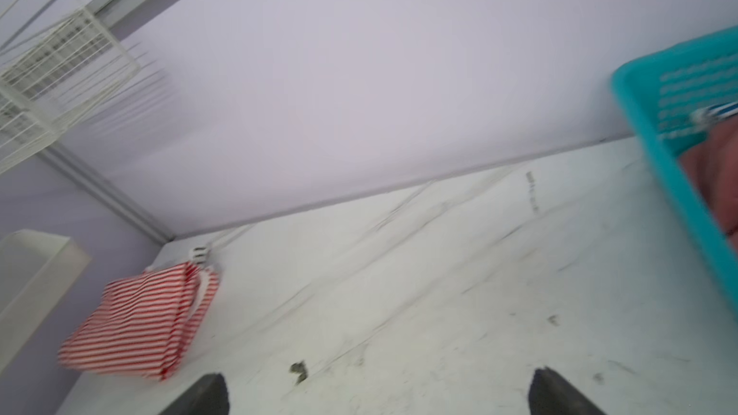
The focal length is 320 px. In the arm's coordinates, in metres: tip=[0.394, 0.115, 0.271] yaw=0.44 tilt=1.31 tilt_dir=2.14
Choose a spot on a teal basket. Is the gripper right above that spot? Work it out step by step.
Teal basket: pixel (666, 175)
Where the gripper would land: below the picture
Error right in the picture ≈ 0.181 m
Error up in the picture ≈ 0.160 m
Picture right, in the arm's axes = (cos(yaw), sin(yaw)) = (cos(0.44), sin(0.44)) = (0.905, 0.426)
Picture up, in the arm's axes = (-sin(yaw), cos(yaw)) = (-0.426, 0.905)
Move = error right × picture right + error up × picture up = 0.181 × (0.905, 0.426) + 0.160 × (-0.426, 0.905) = (0.096, 0.222) m
New position = tip + move = (0.394, 0.115) + (0.096, 0.222) = (0.490, 0.337) m
Distance to move = √(0.096² + 0.222²) = 0.242 m
Lined up (within 0.02 m)? 0.242 ≥ 0.02, so no
